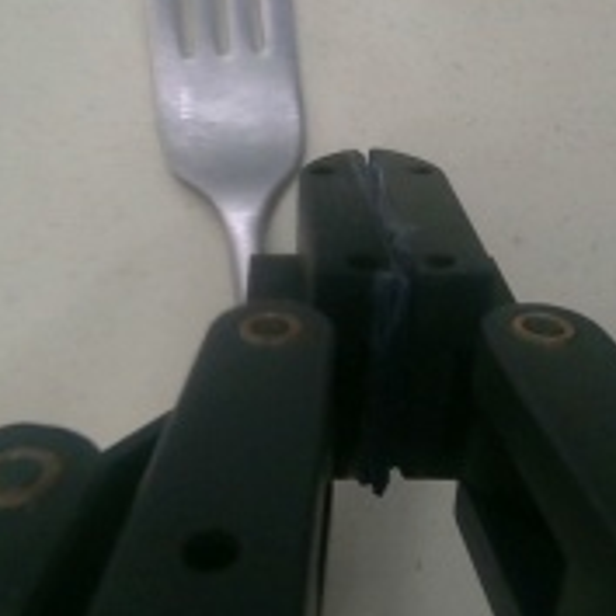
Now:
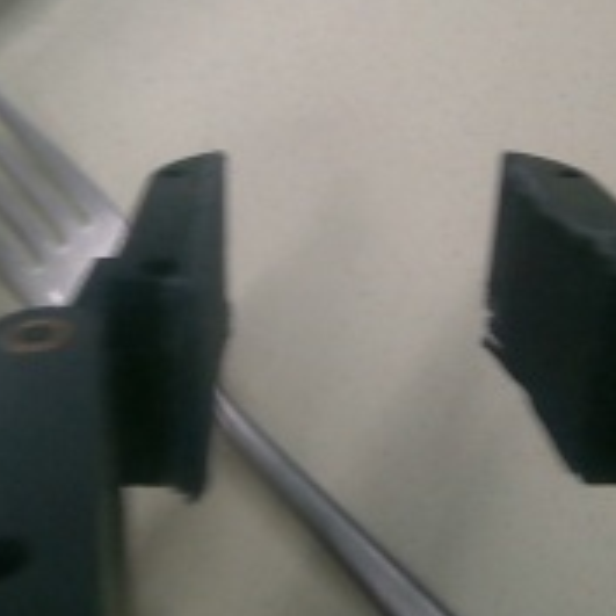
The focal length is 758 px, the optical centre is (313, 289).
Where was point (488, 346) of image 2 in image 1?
hidden
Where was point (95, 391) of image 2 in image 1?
on the gripper
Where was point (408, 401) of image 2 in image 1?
out of view
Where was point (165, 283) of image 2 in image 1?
on the gripper
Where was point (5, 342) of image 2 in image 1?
on the gripper
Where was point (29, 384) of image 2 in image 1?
on the gripper
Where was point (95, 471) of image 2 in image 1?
on the gripper
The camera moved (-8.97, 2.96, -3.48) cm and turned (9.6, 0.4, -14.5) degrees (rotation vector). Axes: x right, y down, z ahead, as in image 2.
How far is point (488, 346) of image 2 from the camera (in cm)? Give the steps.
In image 1: hidden, so can't triangulate
Depth by eye ≈ 14.2 cm
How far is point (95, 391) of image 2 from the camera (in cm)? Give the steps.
In image 1: it moves with the camera, so can't triangulate
Depth by eye ≈ 7.0 cm
